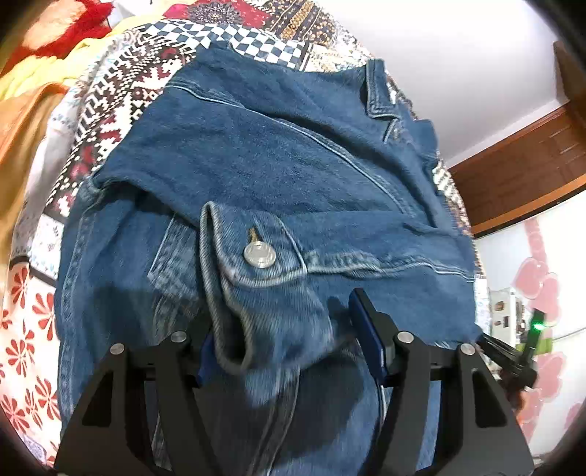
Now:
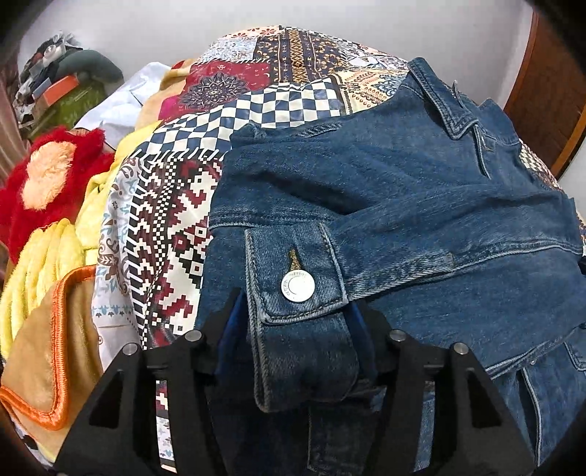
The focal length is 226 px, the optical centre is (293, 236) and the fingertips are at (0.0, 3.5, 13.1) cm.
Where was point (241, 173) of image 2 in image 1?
[205, 63]
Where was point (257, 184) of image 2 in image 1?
[211, 74]
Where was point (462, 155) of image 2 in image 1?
[369, 127]
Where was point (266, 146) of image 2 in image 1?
[231, 55]
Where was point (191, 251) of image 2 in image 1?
[141, 102]
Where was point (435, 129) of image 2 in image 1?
[357, 103]
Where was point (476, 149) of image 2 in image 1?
[385, 132]
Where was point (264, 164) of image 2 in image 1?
[223, 63]
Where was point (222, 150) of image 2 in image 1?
[198, 51]
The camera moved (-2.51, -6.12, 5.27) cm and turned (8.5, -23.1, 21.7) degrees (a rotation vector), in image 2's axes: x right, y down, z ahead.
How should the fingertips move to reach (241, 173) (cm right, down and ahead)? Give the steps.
Match in image 1: (205, 63)
Lens distortion: too large to triangulate
Depth ≈ 14.3 cm
Right of the camera ≈ -3.4 cm
Down from the camera ≈ -4.2 cm
From the fingertips = (right, down, depth) - fingertips = (-3.4, -4.2, 14.3) - (0.0, 3.5, 13.1) = (-3.4, -7.7, 1.2) cm
Between the fingers? no
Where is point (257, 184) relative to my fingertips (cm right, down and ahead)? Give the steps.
Match in image 1: (211, 74)
Lens distortion: too large to triangulate
Depth ≈ 14.2 cm
Right of the camera = (x - centre x) * depth / focal length = (257 - 293) * 14.2 / 226 = -2.3 cm
Down from the camera = (y - centre y) * depth / focal length = (184 - 236) * 14.2 / 226 = -3.3 cm
From the fingertips = (right, down, depth) - fingertips = (-2.3, -3.3, 14.2) - (0.0, 3.5, 13.1) = (-2.3, -6.8, 1.1) cm
Between the fingers? no
